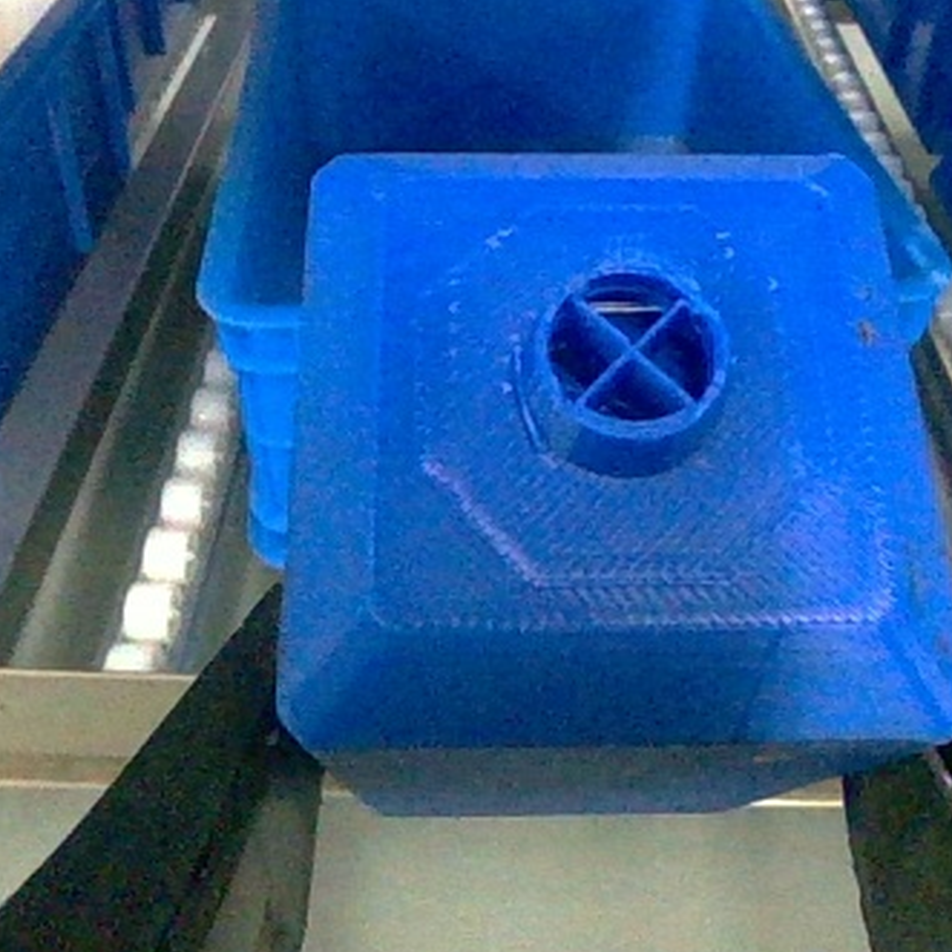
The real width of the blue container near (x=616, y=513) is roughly 1.6 inches.
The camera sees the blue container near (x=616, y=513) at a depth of 2.8 inches.
